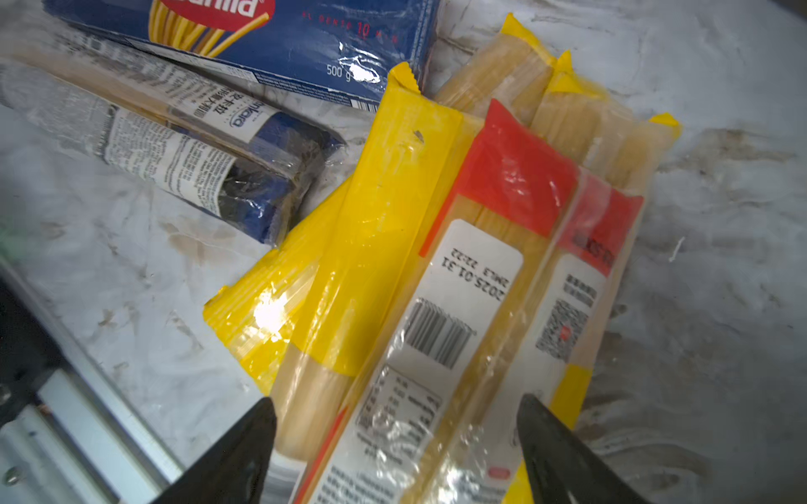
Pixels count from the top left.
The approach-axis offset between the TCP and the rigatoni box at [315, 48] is 14 cm.
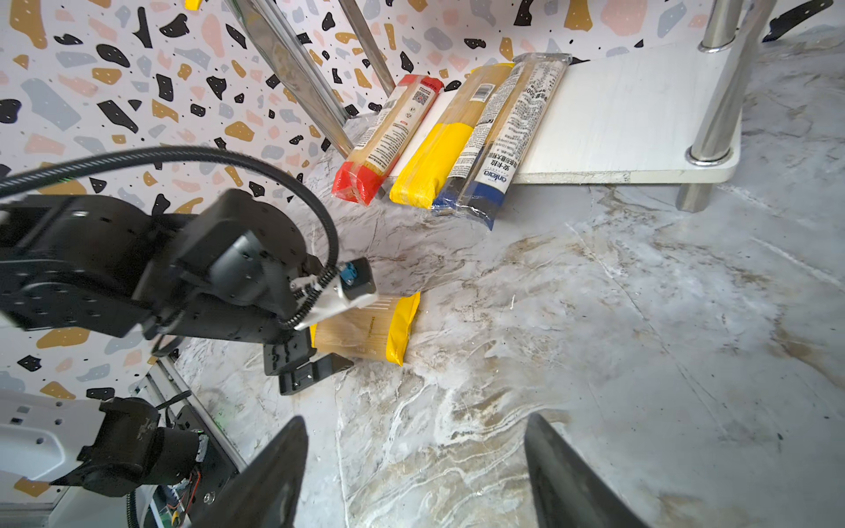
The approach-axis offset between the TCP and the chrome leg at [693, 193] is 22 cm.
